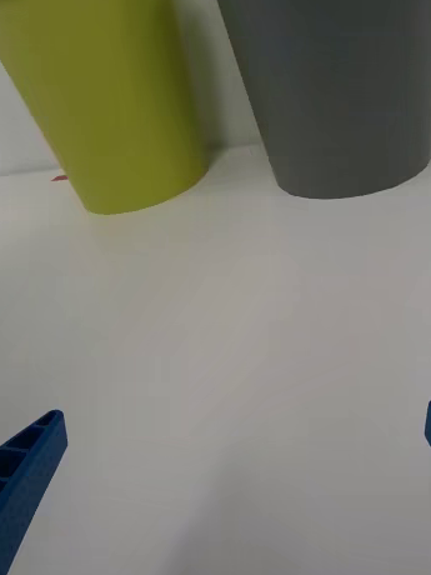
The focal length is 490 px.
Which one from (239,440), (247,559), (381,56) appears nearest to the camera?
(247,559)

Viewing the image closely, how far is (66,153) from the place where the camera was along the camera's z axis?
52.7 centimetres

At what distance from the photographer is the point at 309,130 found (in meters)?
0.415

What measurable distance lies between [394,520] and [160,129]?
0.428 meters

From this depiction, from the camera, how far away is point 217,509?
227mm

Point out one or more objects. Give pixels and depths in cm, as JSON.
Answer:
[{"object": "light green bin", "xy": [106, 83], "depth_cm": 46.8}]

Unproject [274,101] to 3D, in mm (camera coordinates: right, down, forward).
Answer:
(51, -161, 419)

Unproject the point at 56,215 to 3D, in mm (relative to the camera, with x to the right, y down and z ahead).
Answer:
(-190, -87, 601)

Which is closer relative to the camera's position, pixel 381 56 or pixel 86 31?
pixel 381 56

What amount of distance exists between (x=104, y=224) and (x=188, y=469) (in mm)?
350

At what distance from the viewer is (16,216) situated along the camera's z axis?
0.638 metres

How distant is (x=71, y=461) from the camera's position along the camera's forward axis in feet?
0.903

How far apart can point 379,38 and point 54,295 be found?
340 mm

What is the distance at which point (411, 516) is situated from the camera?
19.9 cm

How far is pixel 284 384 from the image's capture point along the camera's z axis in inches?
10.98

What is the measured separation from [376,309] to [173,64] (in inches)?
13.33

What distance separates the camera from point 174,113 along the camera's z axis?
1.688 feet

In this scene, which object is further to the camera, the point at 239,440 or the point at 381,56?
the point at 381,56
